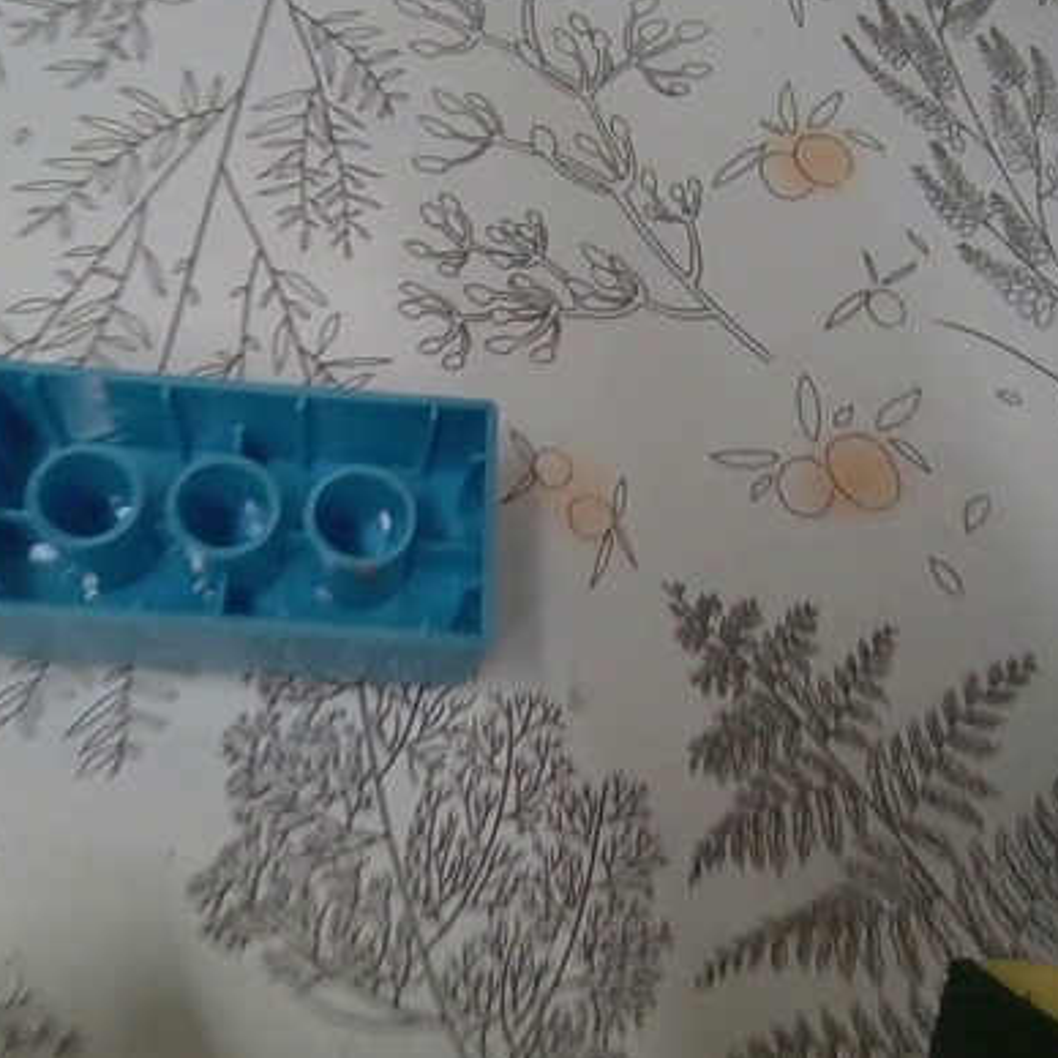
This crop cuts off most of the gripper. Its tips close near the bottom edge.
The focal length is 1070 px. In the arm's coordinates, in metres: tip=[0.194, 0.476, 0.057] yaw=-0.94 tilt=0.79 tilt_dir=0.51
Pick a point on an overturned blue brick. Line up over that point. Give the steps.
Overturned blue brick: at (216, 522)
Going straight down, the gripper lands at: (403, 1017)
Offset right in the picture ≈ -0.024 m
Offset up in the picture ≈ 0.058 m
Picture right, in the arm's axes = (cos(yaw), sin(yaw)) = (cos(-0.94), sin(-0.94)) = (0.590, -0.808)
Picture up, in the arm's axes = (-sin(yaw), cos(yaw)) = (0.808, 0.590)
Move = offset right × picture right + offset up × picture up = -0.024 × (0.590, -0.808) + 0.058 × (0.808, 0.590) = (0.033, 0.054) m
New position = tip + move = (0.194, 0.476) + (0.033, 0.054) = (0.227, 0.530) m
Length of the move = √(0.033² + 0.054²) = 0.063 m
Lined up to begin with (within 0.02 m)? 0.063 ≥ 0.02, so no
